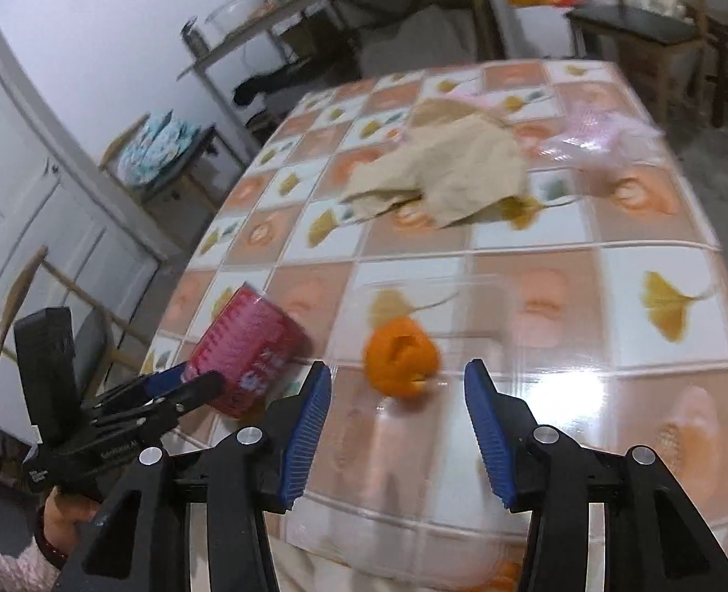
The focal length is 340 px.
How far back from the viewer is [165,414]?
182 mm

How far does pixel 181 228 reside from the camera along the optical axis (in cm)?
157.4

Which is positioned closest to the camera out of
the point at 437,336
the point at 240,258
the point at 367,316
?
the point at 437,336

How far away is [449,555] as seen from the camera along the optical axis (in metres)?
0.147

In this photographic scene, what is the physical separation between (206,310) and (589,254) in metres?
0.381

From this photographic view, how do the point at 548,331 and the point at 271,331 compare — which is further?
the point at 271,331

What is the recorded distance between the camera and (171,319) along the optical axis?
1.297 feet

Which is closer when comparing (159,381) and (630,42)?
(159,381)

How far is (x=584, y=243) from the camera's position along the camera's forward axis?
8.18 inches

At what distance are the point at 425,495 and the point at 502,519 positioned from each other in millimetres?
48

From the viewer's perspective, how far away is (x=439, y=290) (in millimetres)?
246

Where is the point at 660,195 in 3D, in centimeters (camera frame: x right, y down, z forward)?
(23.8, -8.4, 19.2)

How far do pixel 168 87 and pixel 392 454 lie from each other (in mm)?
1952

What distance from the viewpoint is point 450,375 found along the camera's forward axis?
0.208 m

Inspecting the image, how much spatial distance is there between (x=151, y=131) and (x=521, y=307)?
5.386 ft

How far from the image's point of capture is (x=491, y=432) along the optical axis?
8.3 cm

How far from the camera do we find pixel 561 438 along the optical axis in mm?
68

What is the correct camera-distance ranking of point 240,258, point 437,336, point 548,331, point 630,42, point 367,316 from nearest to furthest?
point 548,331
point 437,336
point 367,316
point 240,258
point 630,42

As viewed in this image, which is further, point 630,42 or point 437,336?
point 630,42

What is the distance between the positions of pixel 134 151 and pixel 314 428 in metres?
1.625

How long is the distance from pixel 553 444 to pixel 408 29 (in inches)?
59.68

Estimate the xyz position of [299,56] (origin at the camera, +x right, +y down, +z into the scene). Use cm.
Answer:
(-38.6, -128.4, 150.1)

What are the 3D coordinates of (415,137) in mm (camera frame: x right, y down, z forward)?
(45, -148, 293)
